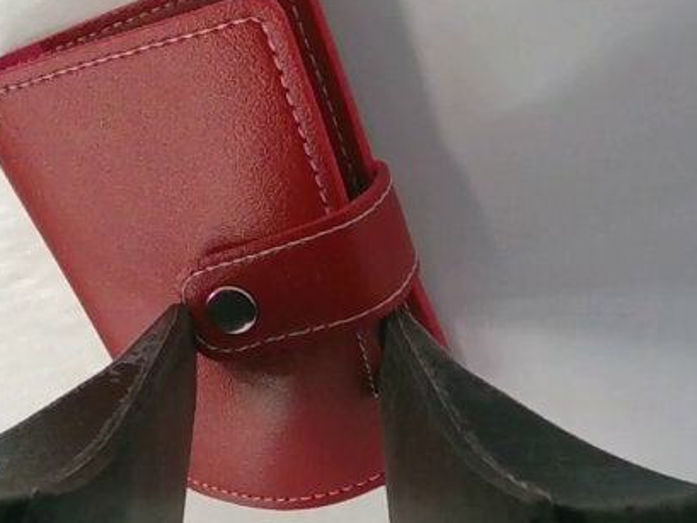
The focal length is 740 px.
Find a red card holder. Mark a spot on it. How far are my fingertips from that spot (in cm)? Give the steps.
Where the fingertips would meet: at (288, 320), depth ≈ 14.9 cm
Red card holder: at (171, 130), depth ≈ 12.8 cm
Forward = object depth - fingertip depth = 12.8 - 14.9 = -2.1 cm
Right of the fingertips ≈ -2.0 cm
Down from the fingertips ≈ -3.5 cm
Total distance = √(forward² + right² + down²) = √((-2.1)² + (-2.0)² + (-3.5)²) = 4.5 cm
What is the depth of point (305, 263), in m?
0.128
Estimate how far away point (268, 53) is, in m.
0.117
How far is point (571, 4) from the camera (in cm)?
11.7
